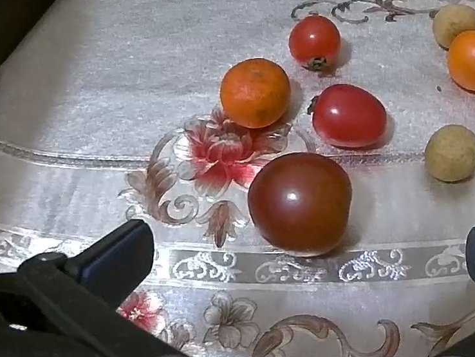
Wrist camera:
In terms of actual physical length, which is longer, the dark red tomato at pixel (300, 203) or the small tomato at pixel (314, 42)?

The dark red tomato.

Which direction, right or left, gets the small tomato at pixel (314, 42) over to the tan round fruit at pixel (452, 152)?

Right.

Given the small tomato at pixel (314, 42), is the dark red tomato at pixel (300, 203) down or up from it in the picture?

Down.

